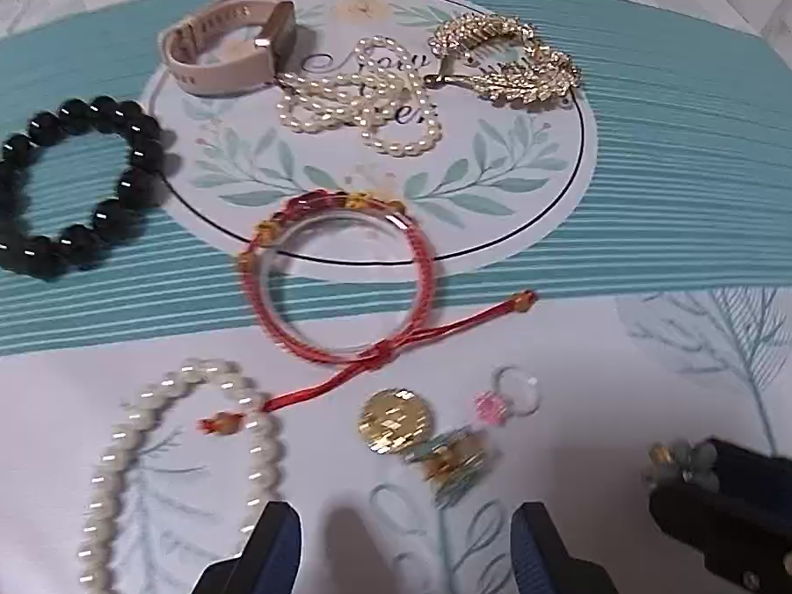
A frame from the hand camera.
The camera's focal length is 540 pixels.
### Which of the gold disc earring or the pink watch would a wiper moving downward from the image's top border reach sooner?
the pink watch

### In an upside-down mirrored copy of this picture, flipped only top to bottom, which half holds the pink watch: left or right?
left

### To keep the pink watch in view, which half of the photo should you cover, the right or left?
right

